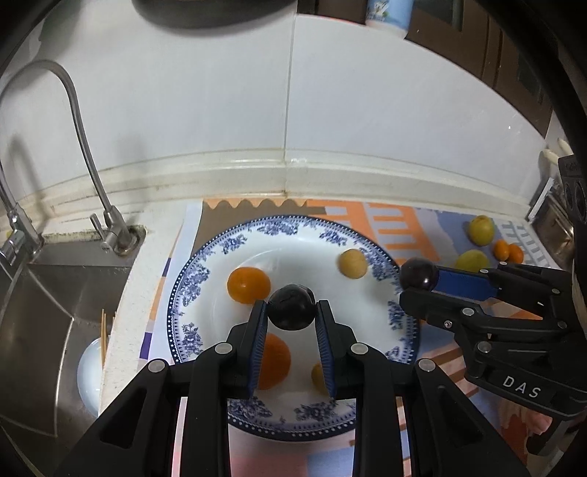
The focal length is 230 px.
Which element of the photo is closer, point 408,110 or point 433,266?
point 433,266

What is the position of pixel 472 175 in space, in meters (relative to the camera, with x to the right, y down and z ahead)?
(0.352, -0.143, 0.316)

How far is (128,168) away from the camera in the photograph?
255mm

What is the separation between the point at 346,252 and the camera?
21.0 cm

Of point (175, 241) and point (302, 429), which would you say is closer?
point (302, 429)

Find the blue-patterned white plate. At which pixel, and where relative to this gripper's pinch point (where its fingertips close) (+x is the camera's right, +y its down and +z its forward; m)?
(279, 229), offset (-0.012, -0.056, 0.113)

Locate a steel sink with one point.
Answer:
(40, 294)

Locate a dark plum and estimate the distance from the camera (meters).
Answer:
[291, 306], 0.110 meters

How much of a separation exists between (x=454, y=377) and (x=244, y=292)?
20.8 cm

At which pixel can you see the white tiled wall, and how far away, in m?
(294,110), 0.239 m

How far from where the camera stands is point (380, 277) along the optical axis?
0.21 meters

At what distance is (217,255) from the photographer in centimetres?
21.3

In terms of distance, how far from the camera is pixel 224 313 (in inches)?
7.00

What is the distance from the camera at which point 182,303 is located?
17.2cm

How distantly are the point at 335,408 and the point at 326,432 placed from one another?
0.02m

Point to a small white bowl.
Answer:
[88,374]

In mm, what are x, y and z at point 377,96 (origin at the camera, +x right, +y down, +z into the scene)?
(110, -196, 225)

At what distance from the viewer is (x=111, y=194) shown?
0.27 m

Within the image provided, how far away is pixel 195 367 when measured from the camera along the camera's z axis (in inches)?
2.57

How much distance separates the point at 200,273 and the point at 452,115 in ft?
1.32

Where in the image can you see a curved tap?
(83, 143)

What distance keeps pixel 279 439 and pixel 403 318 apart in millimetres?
141

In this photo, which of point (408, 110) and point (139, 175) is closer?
point (408, 110)
